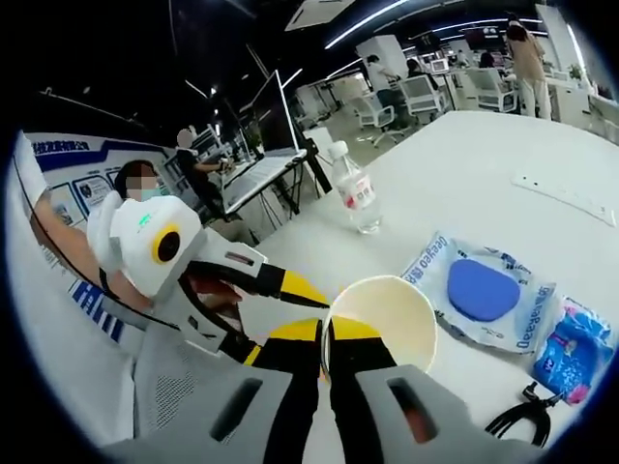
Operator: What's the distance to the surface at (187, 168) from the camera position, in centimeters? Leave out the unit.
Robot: 182.1
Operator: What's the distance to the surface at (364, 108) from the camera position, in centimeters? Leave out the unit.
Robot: 265.9
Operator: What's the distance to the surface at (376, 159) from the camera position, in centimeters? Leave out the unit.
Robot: 63.9
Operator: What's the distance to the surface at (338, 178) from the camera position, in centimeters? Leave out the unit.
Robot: 32.7
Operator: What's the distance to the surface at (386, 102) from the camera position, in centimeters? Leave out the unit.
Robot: 267.0
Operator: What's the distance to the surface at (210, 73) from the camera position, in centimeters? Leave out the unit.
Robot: 296.1
